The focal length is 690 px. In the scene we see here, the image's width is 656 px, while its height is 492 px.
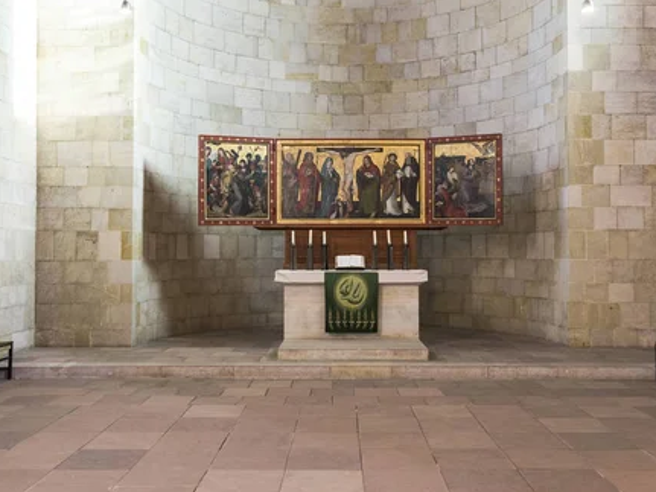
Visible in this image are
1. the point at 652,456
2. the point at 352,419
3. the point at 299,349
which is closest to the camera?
the point at 652,456

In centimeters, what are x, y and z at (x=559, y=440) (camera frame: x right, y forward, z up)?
(206, 614, -174)

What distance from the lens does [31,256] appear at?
11.2 meters

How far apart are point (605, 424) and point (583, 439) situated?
693 millimetres

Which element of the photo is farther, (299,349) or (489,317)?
(489,317)

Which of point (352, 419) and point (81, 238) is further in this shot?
point (81, 238)

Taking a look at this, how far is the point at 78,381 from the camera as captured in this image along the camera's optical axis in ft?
29.5

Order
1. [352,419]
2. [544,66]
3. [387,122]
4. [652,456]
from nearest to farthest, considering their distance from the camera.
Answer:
1. [652,456]
2. [352,419]
3. [544,66]
4. [387,122]

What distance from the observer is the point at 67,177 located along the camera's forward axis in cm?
1129

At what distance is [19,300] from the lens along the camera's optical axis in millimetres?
10828

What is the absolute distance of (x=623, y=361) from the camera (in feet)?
31.3

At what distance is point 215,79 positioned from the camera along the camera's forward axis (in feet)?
44.8

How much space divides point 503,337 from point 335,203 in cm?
402

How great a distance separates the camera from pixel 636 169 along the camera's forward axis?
1116 centimetres

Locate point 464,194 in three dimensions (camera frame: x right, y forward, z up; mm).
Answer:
(2285, 11377, 865)

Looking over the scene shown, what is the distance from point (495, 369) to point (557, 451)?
11.4ft

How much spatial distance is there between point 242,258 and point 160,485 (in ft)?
30.4

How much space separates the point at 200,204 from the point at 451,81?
619 centimetres

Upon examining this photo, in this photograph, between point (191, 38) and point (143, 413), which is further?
point (191, 38)

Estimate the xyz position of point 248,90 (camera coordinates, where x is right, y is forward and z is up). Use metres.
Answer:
(-1.64, 14.14, 3.22)

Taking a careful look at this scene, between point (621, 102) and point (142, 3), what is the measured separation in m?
8.21

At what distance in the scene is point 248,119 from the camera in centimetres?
1419

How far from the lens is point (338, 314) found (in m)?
10.3
